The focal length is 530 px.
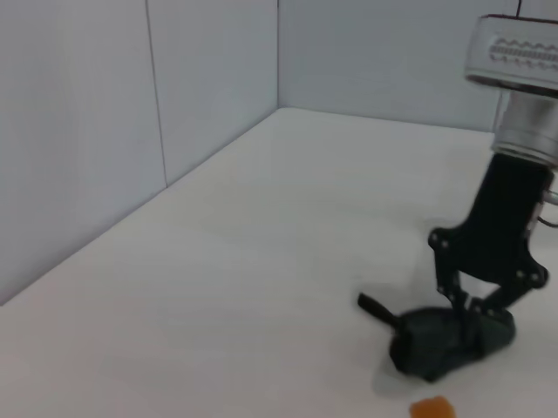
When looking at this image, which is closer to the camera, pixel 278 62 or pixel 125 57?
pixel 125 57

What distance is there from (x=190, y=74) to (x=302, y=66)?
317mm

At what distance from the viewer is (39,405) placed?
40.5cm

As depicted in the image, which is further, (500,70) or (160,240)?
(160,240)

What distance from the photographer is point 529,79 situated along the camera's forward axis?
0.37 m

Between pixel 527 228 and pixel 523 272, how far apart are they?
0.03 meters

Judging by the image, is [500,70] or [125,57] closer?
[500,70]

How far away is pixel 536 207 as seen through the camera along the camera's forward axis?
0.39 m

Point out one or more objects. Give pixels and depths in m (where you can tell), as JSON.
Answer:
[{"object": "stain", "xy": [432, 407]}, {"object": "bunched rag", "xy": [440, 340], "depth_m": 0.412}]

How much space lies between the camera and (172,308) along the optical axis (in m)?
0.51

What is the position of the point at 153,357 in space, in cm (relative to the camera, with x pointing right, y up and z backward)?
(-10.1, -12.3, -45.0)

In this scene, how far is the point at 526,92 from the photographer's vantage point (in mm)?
379

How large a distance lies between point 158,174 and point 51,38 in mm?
240

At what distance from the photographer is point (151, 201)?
2.285 ft

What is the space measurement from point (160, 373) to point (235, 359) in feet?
0.20

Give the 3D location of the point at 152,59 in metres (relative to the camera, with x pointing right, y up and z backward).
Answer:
(-0.148, 0.186, -0.654)

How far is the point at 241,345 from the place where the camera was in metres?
0.46

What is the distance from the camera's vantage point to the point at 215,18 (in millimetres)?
771
